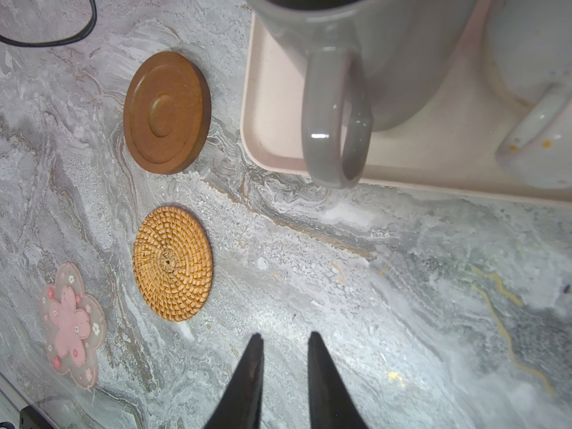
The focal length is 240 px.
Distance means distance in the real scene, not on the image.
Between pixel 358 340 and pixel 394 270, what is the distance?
0.055 m

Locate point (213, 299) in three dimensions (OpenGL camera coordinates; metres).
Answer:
(-0.068, -0.075, -0.228)

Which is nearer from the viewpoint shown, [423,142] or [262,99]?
[423,142]

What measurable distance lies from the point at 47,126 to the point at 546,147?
0.504 metres

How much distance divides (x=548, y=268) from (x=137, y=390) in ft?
1.249

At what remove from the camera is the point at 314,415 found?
76mm

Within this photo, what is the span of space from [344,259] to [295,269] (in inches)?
1.56

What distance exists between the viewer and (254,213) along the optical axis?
20.6cm

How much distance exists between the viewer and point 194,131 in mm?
216

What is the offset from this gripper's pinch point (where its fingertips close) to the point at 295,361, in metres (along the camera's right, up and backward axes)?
(0.009, -0.061, -0.100)

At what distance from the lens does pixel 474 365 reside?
0.486 feet

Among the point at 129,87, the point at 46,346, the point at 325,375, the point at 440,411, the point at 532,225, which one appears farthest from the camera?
the point at 46,346

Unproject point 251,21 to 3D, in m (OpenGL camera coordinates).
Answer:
(-0.029, 0.152, -0.199)

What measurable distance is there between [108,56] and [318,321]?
354mm

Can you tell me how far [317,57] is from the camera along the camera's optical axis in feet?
0.231

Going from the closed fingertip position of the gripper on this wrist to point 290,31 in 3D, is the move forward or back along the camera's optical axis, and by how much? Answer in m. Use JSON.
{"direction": "back", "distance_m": 0.028}

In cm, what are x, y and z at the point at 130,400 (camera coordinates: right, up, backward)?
(-18.2, -20.4, -28.5)

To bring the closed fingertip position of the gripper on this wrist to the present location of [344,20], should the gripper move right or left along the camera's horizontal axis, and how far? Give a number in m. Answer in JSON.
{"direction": "right", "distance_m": 0.016}

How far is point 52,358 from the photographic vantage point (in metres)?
0.352

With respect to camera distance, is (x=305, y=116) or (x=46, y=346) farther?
(x=46, y=346)

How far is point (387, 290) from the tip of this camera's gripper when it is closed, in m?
0.100

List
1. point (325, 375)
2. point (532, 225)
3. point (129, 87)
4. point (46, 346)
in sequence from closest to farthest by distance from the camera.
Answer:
1. point (325, 375)
2. point (532, 225)
3. point (129, 87)
4. point (46, 346)

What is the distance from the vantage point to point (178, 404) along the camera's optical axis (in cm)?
25.3

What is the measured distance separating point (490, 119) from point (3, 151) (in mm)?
645

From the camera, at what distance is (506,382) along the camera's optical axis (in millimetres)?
142

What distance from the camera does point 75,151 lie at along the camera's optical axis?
31.3 cm

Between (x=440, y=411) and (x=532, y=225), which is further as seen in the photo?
(x=440, y=411)
